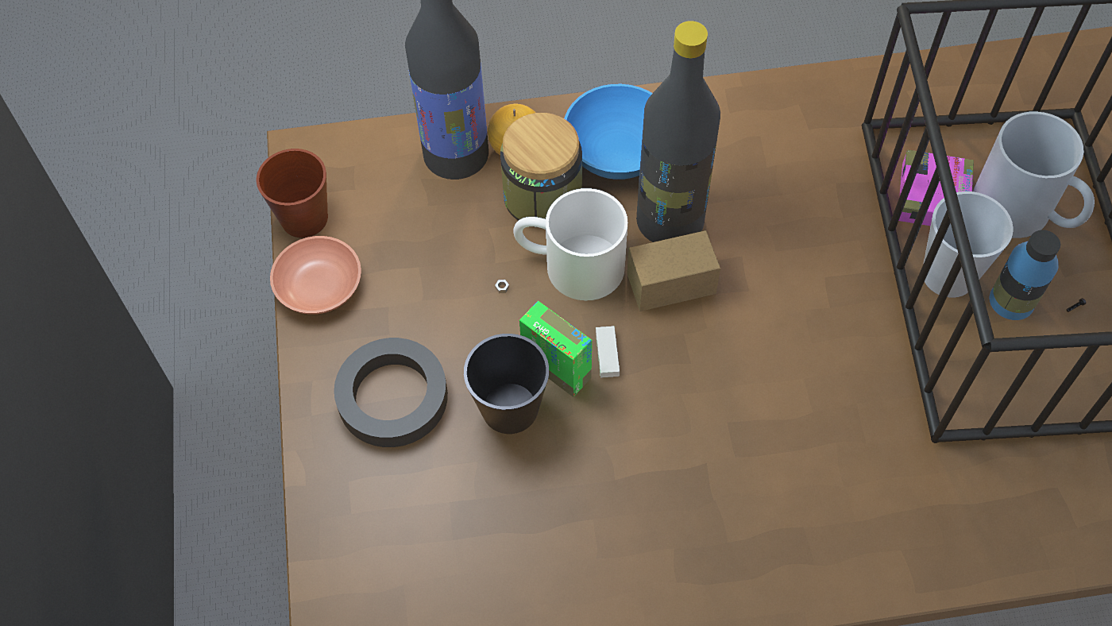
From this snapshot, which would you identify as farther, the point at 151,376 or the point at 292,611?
the point at 151,376

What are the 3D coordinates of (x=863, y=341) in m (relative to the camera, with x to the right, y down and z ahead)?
(0.324, 0.030, 1.375)

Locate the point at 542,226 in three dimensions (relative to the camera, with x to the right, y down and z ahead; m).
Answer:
(-0.014, -0.090, 1.365)

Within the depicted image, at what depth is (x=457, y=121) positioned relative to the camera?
139.7 centimetres

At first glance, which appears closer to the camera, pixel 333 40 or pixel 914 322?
pixel 914 322

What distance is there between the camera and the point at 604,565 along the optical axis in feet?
4.12

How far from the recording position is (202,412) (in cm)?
201.8

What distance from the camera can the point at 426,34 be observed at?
1304 millimetres

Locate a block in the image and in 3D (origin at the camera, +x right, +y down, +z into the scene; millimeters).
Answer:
[607, 352], at (53, 41, 1359)

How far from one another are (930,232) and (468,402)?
50.8 centimetres

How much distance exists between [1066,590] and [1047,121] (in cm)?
49.3

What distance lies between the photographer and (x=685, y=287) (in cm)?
137.6

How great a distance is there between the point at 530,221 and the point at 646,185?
0.13 meters

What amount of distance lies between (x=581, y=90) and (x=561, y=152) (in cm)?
98.3

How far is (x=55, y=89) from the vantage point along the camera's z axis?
2345mm

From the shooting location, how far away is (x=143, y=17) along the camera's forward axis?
243.0 centimetres

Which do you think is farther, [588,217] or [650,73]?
[650,73]

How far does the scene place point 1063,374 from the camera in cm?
135.3
